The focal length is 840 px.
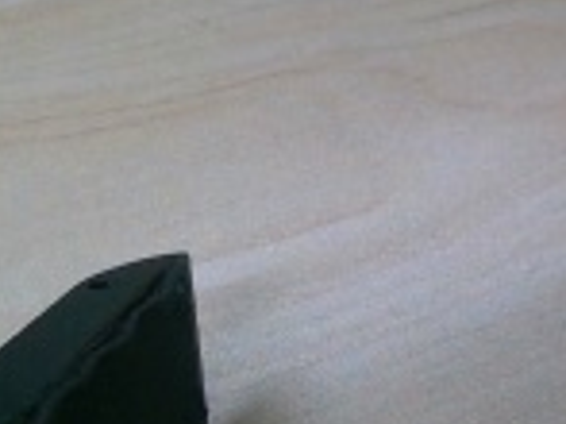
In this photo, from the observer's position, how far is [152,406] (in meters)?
0.084

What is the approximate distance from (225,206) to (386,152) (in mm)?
25

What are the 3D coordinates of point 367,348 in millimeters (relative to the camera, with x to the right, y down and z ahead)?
(11, 18, 108)

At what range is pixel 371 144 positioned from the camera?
125 mm

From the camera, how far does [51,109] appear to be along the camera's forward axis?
0.142 meters

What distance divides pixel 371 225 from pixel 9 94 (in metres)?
0.064

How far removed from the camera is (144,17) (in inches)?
5.86

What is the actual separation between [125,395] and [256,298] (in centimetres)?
3.8

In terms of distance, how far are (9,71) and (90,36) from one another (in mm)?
14

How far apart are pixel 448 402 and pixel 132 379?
41mm

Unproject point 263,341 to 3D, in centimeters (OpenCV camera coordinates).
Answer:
(-0.2, 1.7, 11.2)

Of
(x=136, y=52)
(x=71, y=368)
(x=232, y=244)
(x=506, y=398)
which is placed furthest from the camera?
(x=136, y=52)

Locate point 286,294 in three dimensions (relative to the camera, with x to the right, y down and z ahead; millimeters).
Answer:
(1, 11, 115)

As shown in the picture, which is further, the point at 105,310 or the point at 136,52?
the point at 136,52

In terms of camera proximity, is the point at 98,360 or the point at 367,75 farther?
the point at 367,75

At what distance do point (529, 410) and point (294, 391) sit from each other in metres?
0.030

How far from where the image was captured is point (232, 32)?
14.3 cm

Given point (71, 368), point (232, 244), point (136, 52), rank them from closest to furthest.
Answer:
1. point (71, 368)
2. point (232, 244)
3. point (136, 52)

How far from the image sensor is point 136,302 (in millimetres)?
84

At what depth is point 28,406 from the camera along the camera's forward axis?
68 mm

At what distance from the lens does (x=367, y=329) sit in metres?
0.109

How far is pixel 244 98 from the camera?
13.5cm

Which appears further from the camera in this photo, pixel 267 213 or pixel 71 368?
pixel 267 213
